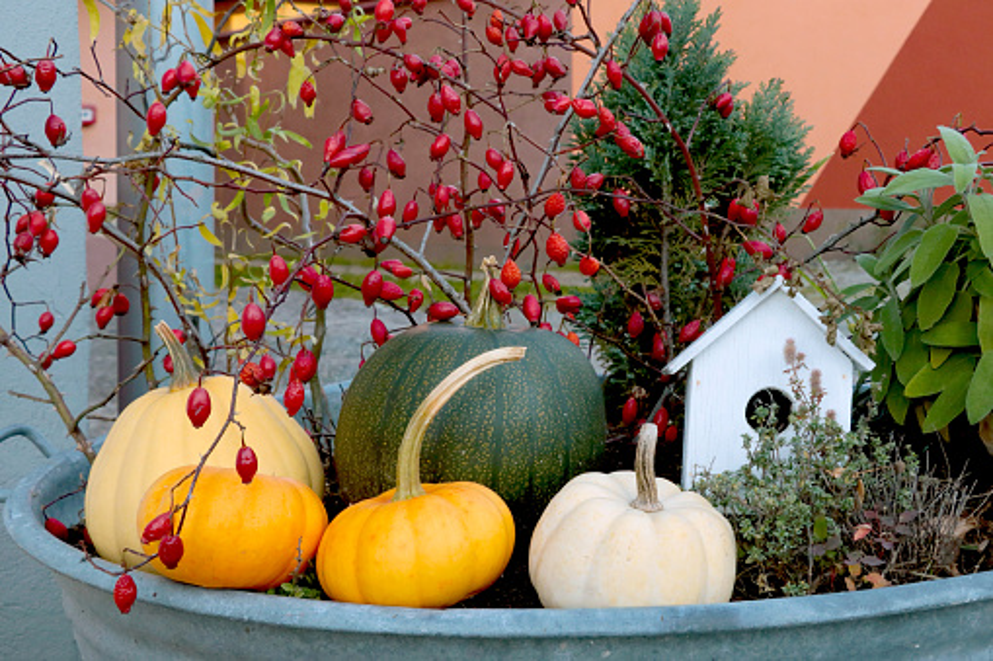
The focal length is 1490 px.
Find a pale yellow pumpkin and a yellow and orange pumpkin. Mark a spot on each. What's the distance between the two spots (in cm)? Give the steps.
Pale yellow pumpkin: at (184, 445), depth ≈ 96.6 cm
Yellow and orange pumpkin: at (420, 525), depth ≈ 88.0 cm
Gap in the image plane ≈ 16.2 cm
Depth gap = 96.6 - 88.0 = 8.6 cm
Total distance = √(gap in the image plane² + depth gap²) = √(16.2² + 8.6²) = 18.3 cm
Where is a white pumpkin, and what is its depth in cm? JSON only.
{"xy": [631, 543], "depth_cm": 87.8}
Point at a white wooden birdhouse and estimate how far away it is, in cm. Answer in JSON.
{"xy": [755, 375], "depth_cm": 103.8}
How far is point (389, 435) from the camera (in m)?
1.005
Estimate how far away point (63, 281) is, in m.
1.342
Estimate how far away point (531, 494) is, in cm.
100.5
